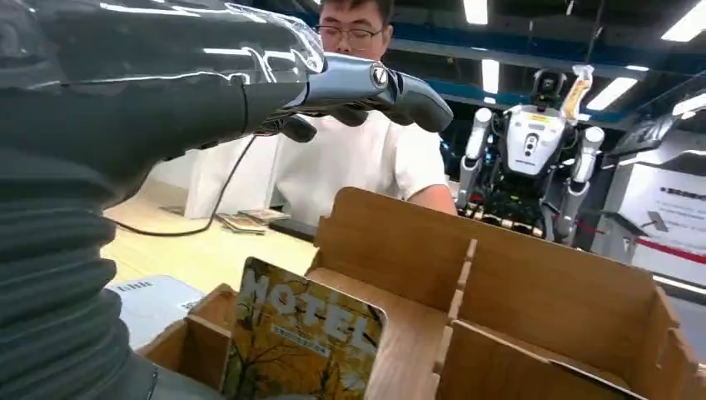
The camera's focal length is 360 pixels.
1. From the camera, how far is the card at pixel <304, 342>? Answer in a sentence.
The distance between the lens and the card at pixel <304, 342> is 4.9 inches.
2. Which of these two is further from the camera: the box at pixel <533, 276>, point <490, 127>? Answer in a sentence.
Checking the box at pixel <533, 276> against point <490, 127>, the farther from the camera turns out to be point <490, 127>.
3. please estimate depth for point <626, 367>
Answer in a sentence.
Seen from the camera, point <626, 367> lies at a depth of 8.1 inches.
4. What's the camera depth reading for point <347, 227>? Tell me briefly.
Point <347, 227> sits 9.8 inches from the camera.
